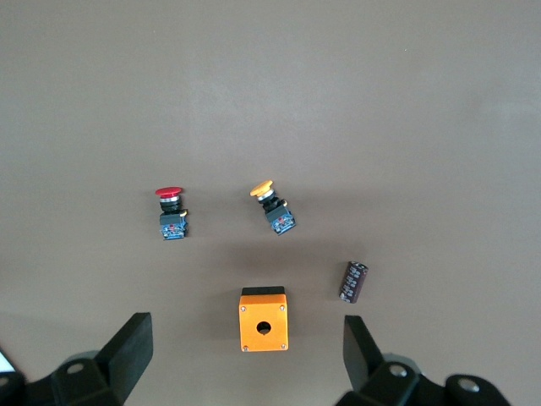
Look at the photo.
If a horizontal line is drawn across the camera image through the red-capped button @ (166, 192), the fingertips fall below it.
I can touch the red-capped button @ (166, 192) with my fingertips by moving 14.7 cm to the left, 3.9 cm up and 33.9 cm forward.
